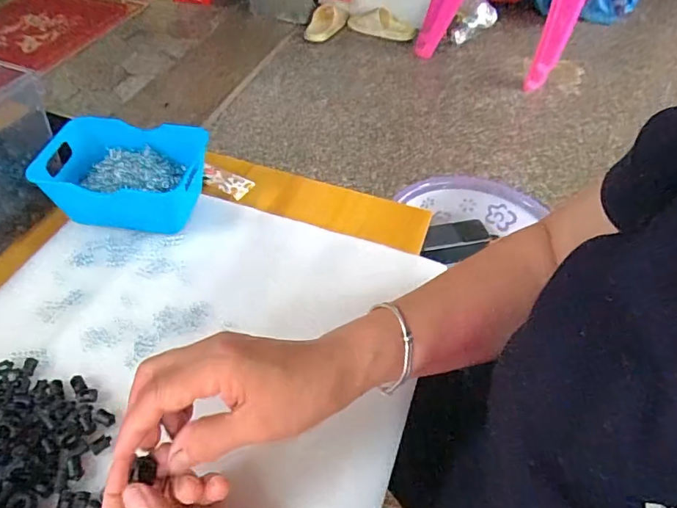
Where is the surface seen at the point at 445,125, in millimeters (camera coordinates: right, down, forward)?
(330, -401, 1518)

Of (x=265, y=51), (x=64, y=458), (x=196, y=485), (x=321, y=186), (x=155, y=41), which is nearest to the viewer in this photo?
(x=196, y=485)

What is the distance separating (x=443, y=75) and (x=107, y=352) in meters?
1.633

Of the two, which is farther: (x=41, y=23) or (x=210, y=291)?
(x=41, y=23)

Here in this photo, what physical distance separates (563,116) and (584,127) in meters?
0.081

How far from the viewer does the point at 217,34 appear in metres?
1.655

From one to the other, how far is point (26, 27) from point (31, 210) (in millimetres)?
1507

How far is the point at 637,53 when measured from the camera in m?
1.928

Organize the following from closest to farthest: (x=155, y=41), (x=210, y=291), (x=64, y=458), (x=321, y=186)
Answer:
(x=64, y=458) < (x=210, y=291) < (x=321, y=186) < (x=155, y=41)

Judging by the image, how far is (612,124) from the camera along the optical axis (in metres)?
1.566

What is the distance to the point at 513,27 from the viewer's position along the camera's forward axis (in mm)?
1900

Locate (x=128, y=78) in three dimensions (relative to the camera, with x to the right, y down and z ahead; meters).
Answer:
(-0.665, -0.555, 1.456)

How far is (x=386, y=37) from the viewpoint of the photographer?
6.102ft

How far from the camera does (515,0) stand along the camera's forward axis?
1872 millimetres

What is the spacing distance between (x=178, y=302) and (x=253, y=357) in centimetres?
17.5

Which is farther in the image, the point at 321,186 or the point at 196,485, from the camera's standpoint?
the point at 321,186

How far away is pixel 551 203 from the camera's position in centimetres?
129.3

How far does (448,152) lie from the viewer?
1434 millimetres

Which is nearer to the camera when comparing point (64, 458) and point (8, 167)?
point (64, 458)

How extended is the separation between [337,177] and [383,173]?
132 millimetres

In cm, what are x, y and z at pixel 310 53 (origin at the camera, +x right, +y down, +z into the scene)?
(-10.6, -74.1, 176.2)

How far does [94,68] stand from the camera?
137.3 centimetres

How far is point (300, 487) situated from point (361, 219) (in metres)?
0.287
